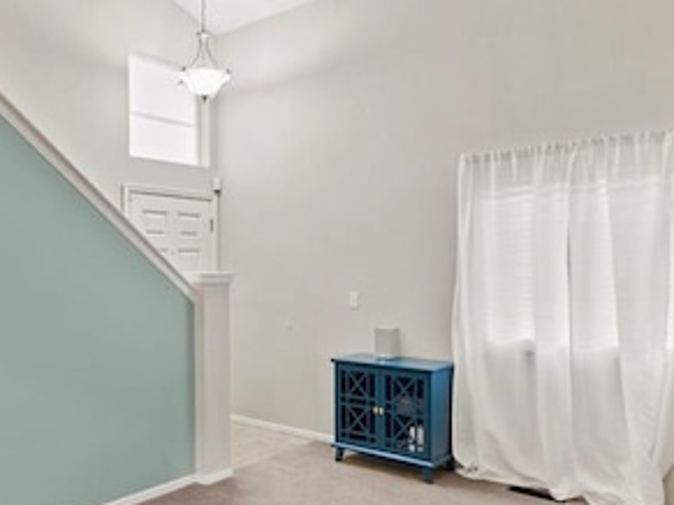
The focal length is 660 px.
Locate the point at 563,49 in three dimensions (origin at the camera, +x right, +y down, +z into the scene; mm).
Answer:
(1327, -1197, 4154)

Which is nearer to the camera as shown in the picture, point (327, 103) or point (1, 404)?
point (1, 404)

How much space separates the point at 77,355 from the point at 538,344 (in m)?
2.66

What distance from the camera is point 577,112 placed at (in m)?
4.09

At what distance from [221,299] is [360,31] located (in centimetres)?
235

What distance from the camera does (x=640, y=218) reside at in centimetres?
375

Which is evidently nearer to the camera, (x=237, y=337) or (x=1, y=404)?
(x=1, y=404)

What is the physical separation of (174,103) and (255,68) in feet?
2.66

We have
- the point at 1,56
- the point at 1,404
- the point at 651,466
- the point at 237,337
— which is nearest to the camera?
the point at 1,404

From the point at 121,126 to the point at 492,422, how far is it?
361 centimetres

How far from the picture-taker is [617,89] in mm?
3961

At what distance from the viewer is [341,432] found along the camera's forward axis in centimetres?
460

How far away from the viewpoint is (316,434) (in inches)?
204

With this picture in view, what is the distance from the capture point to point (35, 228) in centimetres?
311

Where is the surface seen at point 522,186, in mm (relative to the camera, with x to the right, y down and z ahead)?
(1115, -395, 4211)

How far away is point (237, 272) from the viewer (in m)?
5.76

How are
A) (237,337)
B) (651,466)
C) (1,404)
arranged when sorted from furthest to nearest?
(237,337)
(651,466)
(1,404)

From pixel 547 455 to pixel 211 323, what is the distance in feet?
7.08

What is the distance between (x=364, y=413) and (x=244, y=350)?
1.55m

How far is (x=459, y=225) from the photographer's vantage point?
4425mm

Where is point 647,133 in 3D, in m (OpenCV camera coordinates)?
(1.65, -0.63, 3.77)

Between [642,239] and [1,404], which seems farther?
[642,239]

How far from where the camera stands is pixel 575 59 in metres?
4.11
